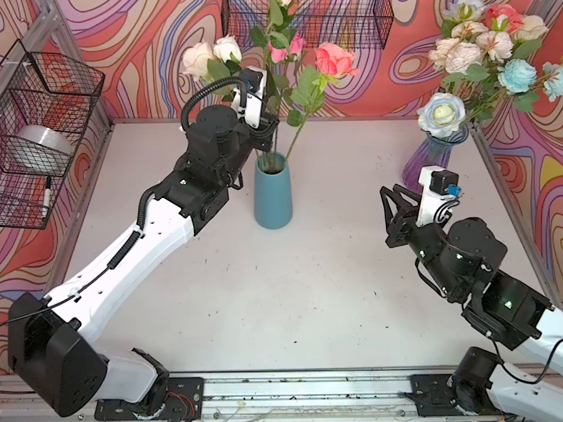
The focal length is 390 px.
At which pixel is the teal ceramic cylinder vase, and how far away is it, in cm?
(273, 209), 99.1 cm
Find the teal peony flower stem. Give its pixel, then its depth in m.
(518, 76), 0.796 m
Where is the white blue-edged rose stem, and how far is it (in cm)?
(443, 113), 72.0 cm
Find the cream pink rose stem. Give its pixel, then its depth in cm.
(527, 35), 83.2 cm
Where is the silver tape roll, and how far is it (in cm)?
(52, 150), 71.6 cm
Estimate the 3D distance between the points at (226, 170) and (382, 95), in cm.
80.4
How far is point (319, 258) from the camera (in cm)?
93.9
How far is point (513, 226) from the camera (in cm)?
100.9
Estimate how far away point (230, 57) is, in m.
0.74
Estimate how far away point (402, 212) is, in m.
0.62
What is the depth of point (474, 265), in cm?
49.9
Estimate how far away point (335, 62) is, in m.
0.69
